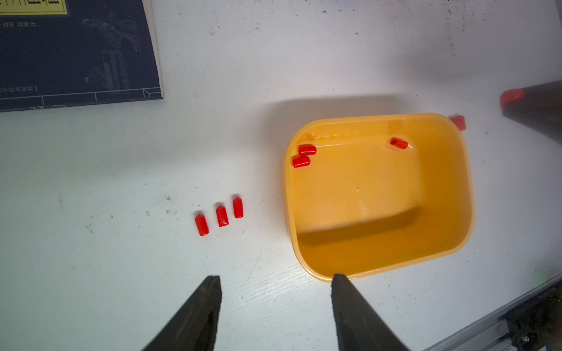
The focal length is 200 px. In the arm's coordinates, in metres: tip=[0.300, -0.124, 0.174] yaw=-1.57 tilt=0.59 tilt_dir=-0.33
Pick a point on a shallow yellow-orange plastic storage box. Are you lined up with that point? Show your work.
Shallow yellow-orange plastic storage box: pixel (379, 202)
Going straight down, the gripper lands at: (251, 226)
Gap right in the picture ≈ 0.189 m
Gap up in the picture ≈ 0.026 m
Picture right, in the arm's axes = (cos(yaw), sin(yaw)) = (cos(-1.57), sin(-1.57)) = (0.001, -1.000)
Picture up, in the arm's axes = (-sin(yaw), cos(yaw)) = (1.000, 0.001)
Move = gap right * picture right + gap up * picture up = 0.189 * (0.001, -1.000) + 0.026 * (1.000, 0.001) = (0.026, -0.189) m
New position = tip + move = (0.300, -0.124) + (0.026, -0.189) = (0.326, -0.313) m
Length of the move = sqrt(0.026^2 + (-0.189)^2) = 0.191 m
Lined up (within 0.02 m)? 0.191 >= 0.02, so no
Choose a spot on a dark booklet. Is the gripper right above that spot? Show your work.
Dark booklet: pixel (79, 55)
Going straight down, the gripper lands at: (251, 226)
Gap right in the picture ≈ -0.190 m
Gap up in the picture ≈ 0.181 m
Picture right, in the arm's axes = (cos(yaw), sin(yaw)) = (cos(-1.57), sin(-1.57)) = (0.001, -1.000)
Picture up, in the arm's axes = (-sin(yaw), cos(yaw)) = (1.000, 0.001)
Move = gap right * picture right + gap up * picture up = -0.190 * (0.001, -1.000) + 0.181 * (1.000, 0.001) = (0.181, 0.190) m
New position = tip + move = (0.300, -0.124) + (0.181, 0.190) = (0.481, 0.066) m
Length of the move = sqrt(0.181^2 + 0.190^2) = 0.262 m
Lined up (within 0.02 m)? 0.262 >= 0.02, so no
